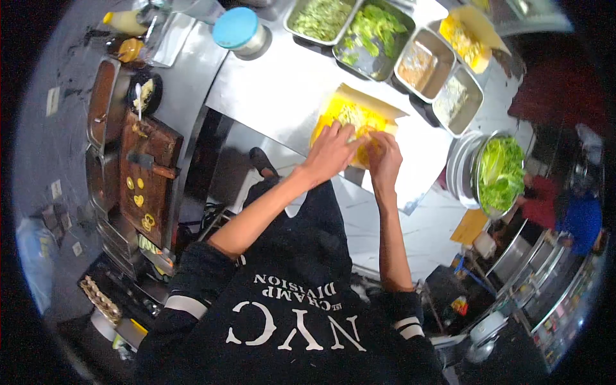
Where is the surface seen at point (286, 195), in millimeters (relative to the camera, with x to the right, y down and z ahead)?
(-51, 16, 369)

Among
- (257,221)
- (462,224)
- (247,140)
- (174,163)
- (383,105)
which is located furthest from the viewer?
(462,224)

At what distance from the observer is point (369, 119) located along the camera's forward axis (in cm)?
44.1

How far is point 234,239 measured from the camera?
313 millimetres

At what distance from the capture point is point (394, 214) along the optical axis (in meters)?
0.396

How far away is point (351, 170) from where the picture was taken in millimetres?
522

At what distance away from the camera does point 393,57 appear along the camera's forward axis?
387 millimetres

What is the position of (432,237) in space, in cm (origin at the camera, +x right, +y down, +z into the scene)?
(112.0, 48.2, 158.0)

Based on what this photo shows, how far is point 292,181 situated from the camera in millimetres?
374

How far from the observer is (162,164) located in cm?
46.1

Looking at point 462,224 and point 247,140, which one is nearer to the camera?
point 247,140

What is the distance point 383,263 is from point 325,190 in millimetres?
484

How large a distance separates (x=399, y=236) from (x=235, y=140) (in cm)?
106.9

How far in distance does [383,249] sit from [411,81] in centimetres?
42.2

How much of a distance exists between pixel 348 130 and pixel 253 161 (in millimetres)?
1118

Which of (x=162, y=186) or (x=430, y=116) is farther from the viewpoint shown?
(x=162, y=186)

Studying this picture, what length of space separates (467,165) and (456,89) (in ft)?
0.800

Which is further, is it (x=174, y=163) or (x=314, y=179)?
(x=174, y=163)

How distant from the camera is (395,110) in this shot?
444 millimetres

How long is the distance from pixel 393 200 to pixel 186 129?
22.99 inches

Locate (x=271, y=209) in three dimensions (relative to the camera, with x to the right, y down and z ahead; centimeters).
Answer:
(-7.8, 4.2, 35.6)

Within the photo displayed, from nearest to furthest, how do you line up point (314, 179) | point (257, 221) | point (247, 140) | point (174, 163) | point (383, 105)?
1. point (257, 221)
2. point (314, 179)
3. point (383, 105)
4. point (174, 163)
5. point (247, 140)

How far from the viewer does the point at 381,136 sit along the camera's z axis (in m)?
0.412
